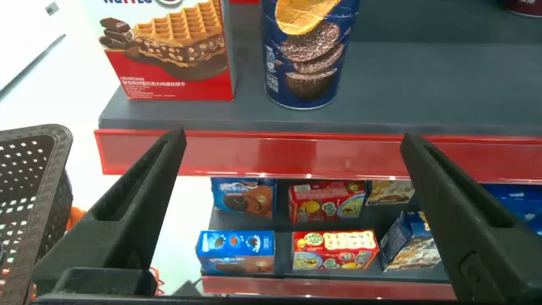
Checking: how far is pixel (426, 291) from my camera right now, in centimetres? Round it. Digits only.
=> 51
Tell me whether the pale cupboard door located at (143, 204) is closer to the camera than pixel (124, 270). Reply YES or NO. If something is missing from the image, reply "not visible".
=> not visible
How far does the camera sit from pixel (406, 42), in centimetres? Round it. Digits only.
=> 30
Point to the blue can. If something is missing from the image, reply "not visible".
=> (306, 51)
